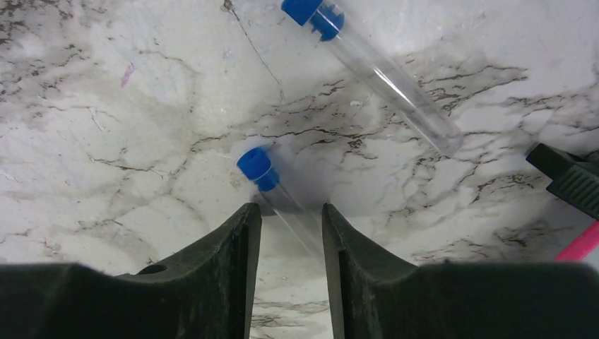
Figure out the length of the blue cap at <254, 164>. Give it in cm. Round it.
approx. 2 centimetres
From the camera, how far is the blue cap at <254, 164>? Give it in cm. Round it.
approx. 13 centimetres
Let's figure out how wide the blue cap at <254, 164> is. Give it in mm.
approx. 12 millimetres
